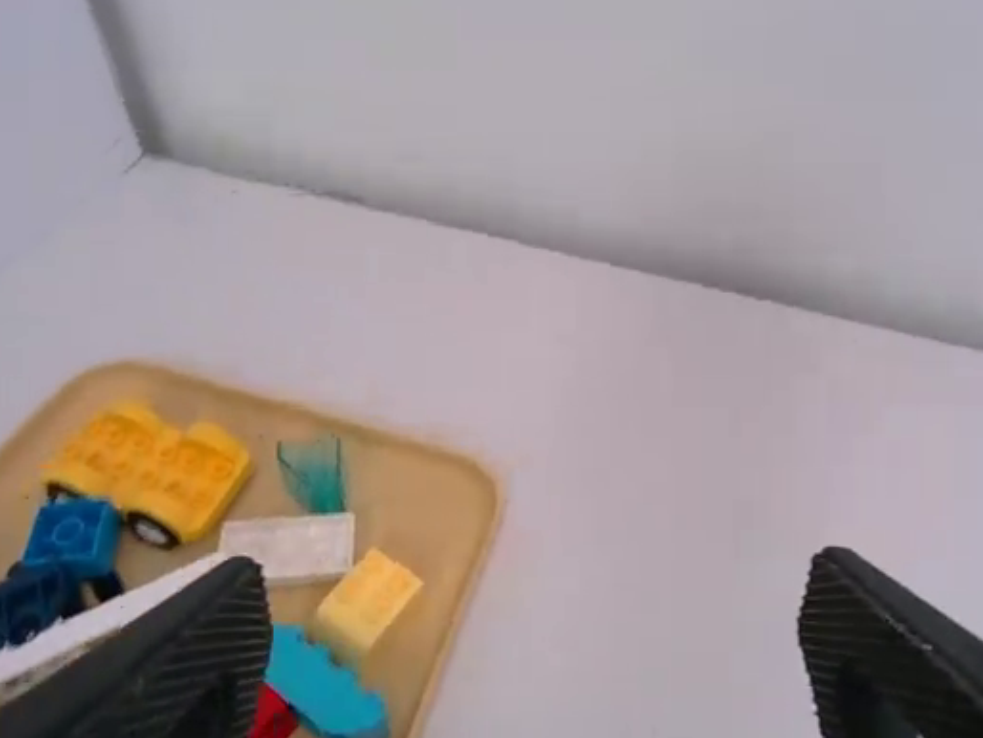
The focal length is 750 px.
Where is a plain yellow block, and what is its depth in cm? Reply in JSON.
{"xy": [368, 605], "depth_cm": 33.8}
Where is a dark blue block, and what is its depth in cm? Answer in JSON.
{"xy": [71, 534], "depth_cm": 35.1}
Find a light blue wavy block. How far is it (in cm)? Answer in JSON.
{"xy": [324, 691], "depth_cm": 29.8}
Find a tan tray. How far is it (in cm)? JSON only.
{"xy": [458, 509], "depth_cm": 39.9}
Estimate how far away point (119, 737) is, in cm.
6.2
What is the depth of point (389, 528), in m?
0.39
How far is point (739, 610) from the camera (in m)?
0.37
